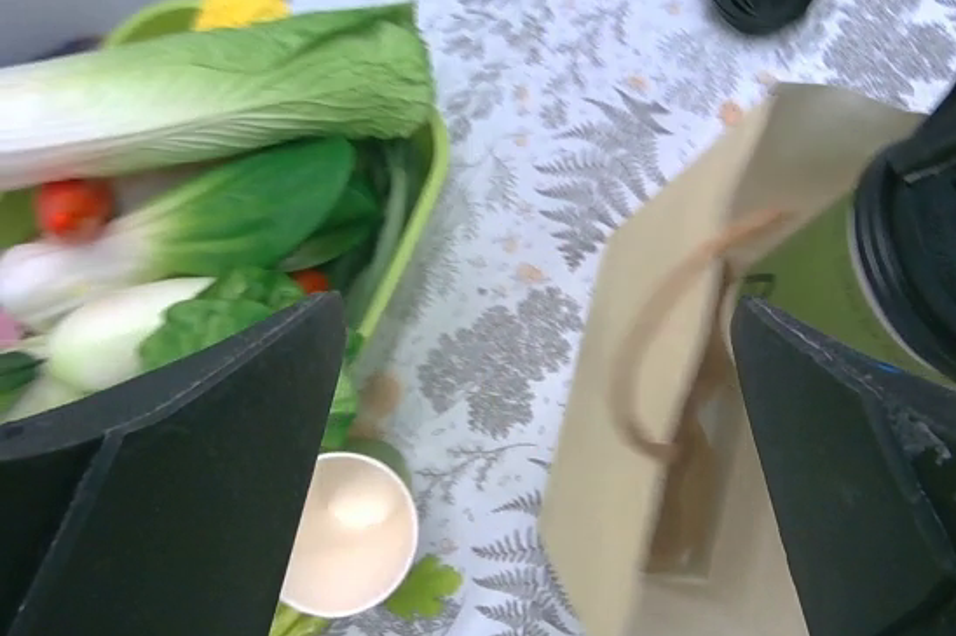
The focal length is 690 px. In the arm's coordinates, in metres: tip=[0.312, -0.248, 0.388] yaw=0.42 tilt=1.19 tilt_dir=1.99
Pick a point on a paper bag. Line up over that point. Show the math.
Paper bag: at (676, 554)
Spot straight below the gripper: (537, 407)
Gap right in the image ≈ 0.095 m
Gap up in the image ≈ -0.097 m
Image right, in the arm's axes = (cos(yaw), sin(yaw)) = (cos(0.42), sin(0.42)) = (0.913, 0.408)
Image up, in the arm's axes = (-sin(yaw), cos(yaw)) = (-0.408, 0.913)
Move = gap right × image right + gap up × image up = 0.095 × (0.913, 0.408) + (-0.097) × (-0.408, 0.913) = (0.126, -0.050) m
Goal = tip + move = (0.312, -0.248) + (0.126, -0.050) = (0.438, -0.298) m
Distance to move = √(0.126² + (-0.050)²) = 0.136 m
Lined up before moving (within 0.02 m)? 0.136 ≥ 0.02, so no
